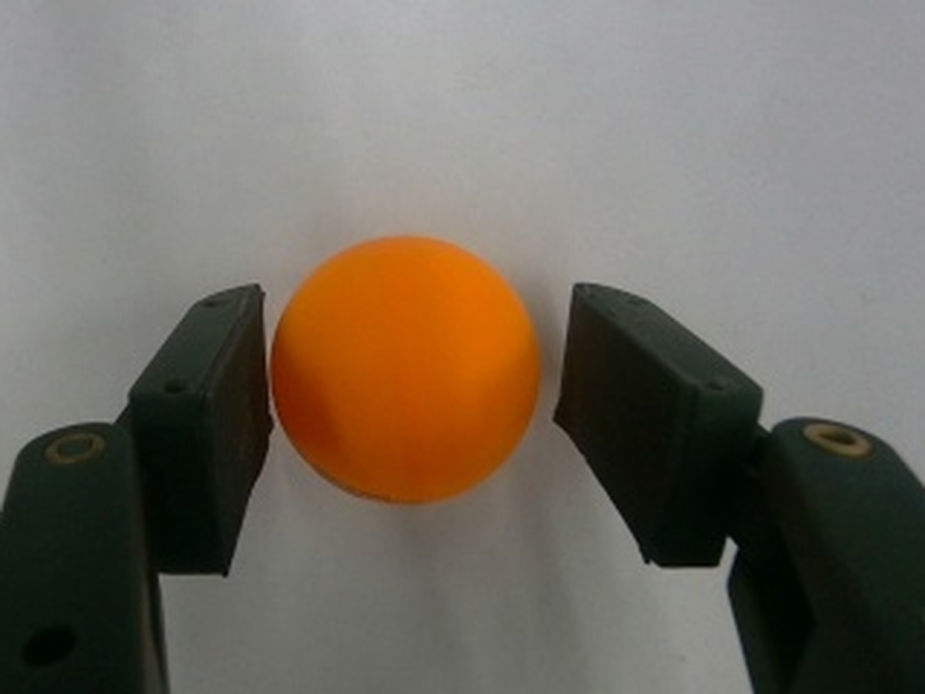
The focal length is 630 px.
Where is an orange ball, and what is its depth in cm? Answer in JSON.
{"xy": [406, 354], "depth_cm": 8.2}
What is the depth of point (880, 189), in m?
0.114
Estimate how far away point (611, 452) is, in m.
0.086
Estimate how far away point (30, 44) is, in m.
0.119
